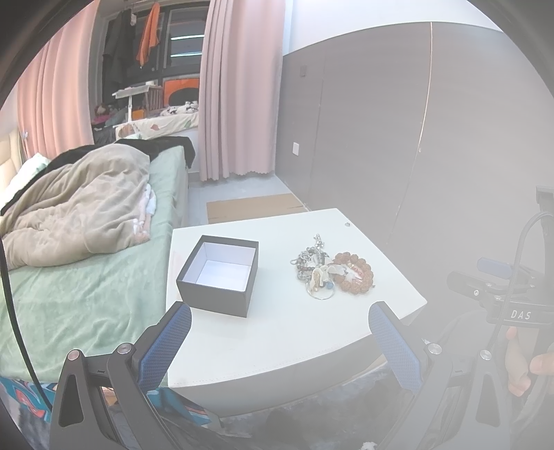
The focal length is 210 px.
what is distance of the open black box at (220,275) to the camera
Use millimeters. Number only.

365

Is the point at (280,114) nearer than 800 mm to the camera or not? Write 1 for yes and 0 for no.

0

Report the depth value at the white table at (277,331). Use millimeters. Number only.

284

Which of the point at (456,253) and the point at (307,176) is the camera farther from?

point at (307,176)

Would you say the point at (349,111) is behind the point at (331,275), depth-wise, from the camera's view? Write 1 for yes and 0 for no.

1

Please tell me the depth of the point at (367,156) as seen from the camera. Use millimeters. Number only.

853

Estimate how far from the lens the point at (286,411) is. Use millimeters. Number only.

488

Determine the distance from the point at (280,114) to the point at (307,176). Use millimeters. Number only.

735

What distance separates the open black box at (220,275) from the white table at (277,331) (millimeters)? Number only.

146

